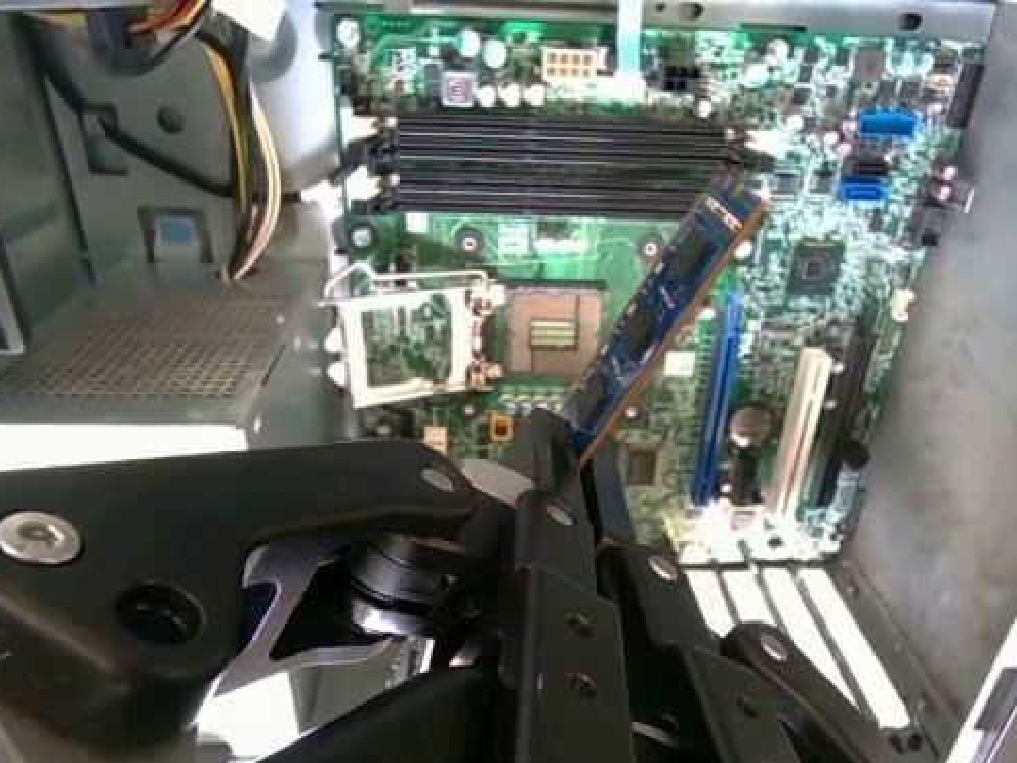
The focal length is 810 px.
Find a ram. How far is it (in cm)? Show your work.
Pixel: (665, 308)
Endpoints: (572, 426), (743, 190)
Apparent span = √((743 − 572)² + (426 − 190)²) = 291 px
True span ≈ 5.1 cm
Depth = focal length × true span / apparent span = 810 × 5.1 / 291 = 14.2 cm
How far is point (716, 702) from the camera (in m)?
0.087
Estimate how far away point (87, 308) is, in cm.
28.6
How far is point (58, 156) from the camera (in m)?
0.311
